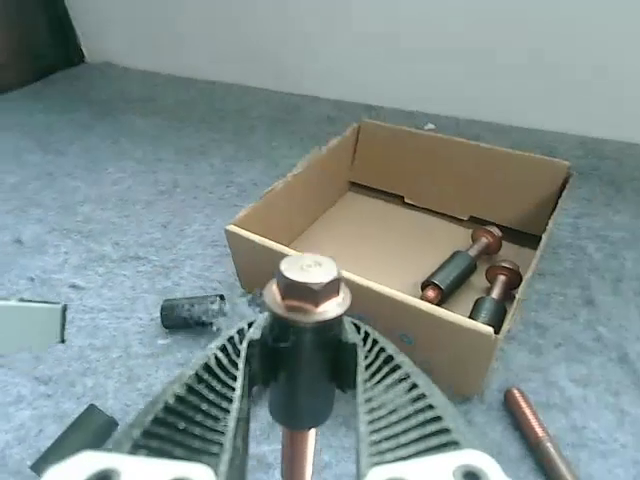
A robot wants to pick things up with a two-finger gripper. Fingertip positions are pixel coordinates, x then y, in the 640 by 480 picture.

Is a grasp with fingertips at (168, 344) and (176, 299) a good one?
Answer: Yes

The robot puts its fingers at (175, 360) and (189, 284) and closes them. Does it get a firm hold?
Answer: Yes

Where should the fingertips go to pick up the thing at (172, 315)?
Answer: [[180, 293], [192, 350]]

